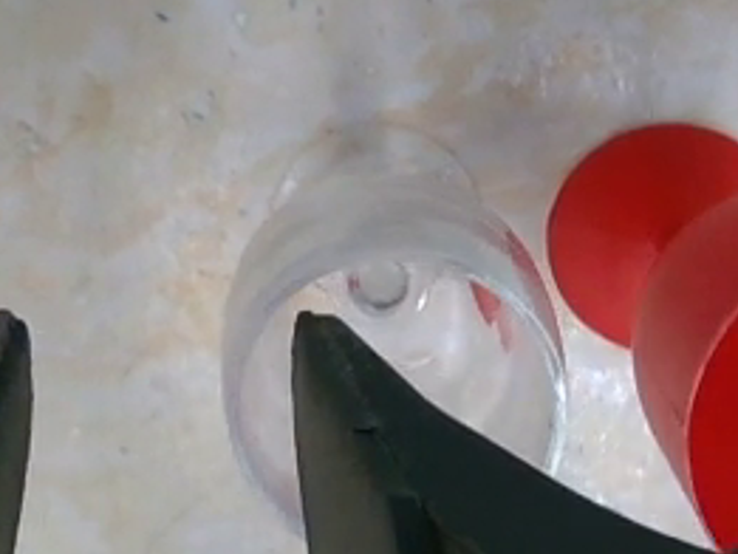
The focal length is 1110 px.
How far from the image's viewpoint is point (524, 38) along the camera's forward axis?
1.172 ft

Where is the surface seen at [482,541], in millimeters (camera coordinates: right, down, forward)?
(7, 18, 78)

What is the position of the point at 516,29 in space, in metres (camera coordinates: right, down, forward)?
(0.046, -0.079, 0.357)

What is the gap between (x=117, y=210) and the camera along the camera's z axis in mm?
367

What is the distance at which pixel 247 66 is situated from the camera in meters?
0.357

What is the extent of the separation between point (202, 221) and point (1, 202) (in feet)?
0.229

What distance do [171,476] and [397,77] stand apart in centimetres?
15.7

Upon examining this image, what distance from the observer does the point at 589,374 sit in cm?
38.2

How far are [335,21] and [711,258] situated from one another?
0.165 metres

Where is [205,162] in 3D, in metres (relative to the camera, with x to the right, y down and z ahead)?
(-0.055, -0.038, 0.364)

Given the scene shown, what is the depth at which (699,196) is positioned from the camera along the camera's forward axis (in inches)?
14.32

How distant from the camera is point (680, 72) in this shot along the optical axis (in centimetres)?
36.1

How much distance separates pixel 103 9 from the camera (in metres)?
0.352

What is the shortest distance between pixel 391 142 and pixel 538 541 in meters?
0.292

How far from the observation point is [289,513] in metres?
0.197

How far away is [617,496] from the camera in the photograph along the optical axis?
391mm

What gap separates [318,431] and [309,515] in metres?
0.013

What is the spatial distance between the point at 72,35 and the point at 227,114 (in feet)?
0.191
